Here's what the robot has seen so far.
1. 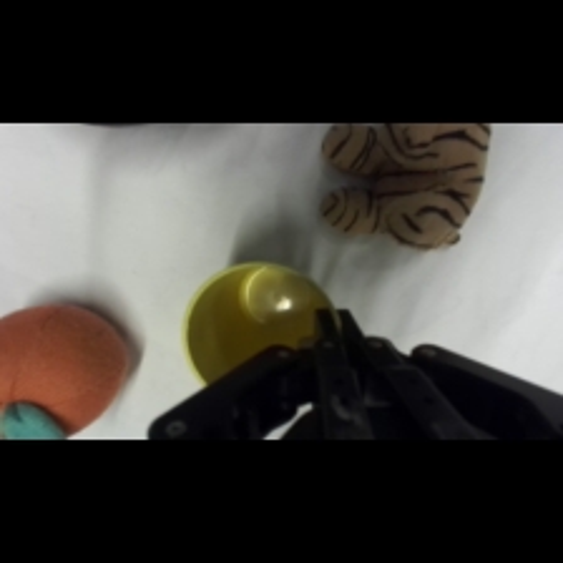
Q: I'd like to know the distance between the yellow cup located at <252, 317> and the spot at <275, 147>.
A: 12.0 centimeters
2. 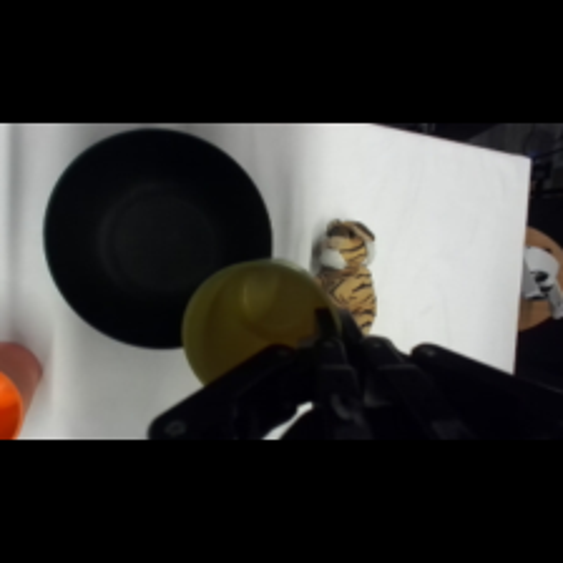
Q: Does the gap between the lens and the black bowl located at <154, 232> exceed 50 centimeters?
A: No
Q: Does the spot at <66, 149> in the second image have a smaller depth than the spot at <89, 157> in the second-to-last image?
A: No
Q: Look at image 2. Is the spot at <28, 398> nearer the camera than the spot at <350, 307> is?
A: Yes
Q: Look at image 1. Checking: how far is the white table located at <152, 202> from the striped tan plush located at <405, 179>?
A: 16.9 centimeters
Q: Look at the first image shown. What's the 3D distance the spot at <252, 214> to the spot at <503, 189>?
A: 18.5 centimeters
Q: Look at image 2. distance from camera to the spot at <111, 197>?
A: 27.4 centimeters
